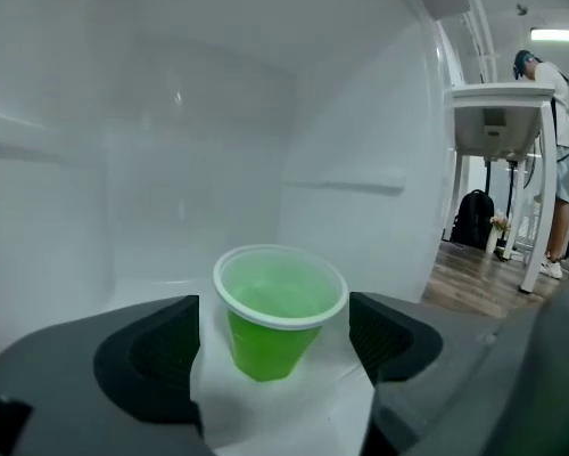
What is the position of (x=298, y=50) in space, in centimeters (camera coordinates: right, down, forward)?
(1.8, -19.1, 13.0)

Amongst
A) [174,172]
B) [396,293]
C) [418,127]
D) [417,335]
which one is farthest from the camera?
[174,172]

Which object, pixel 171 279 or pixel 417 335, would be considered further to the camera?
pixel 171 279

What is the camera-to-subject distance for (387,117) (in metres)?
0.103

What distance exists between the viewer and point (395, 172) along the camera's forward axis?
10.6 centimetres

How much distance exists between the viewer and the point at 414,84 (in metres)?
0.080

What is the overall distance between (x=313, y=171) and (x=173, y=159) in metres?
0.145

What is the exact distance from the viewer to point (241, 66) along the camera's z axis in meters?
0.138

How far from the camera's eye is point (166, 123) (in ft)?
0.424

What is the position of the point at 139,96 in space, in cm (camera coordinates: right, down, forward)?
(-14.0, -12.3, 10.5)

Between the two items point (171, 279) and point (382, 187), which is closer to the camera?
point (382, 187)

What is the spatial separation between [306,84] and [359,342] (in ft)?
0.803

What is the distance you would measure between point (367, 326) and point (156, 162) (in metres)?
0.213

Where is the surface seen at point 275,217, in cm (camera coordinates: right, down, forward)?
(-1.1, -1.4, 21.8)

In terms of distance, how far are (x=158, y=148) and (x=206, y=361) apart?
19.2cm

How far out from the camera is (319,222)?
169mm

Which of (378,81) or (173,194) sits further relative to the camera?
(173,194)

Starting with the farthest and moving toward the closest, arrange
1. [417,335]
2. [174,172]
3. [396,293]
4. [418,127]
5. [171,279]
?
[171,279] > [174,172] > [396,293] > [418,127] > [417,335]

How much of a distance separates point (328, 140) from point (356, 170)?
0.045m

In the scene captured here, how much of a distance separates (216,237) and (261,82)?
18.8 centimetres

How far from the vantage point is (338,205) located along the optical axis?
149mm

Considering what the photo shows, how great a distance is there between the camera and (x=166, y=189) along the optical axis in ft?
0.496

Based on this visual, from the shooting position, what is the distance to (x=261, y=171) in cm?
19.2
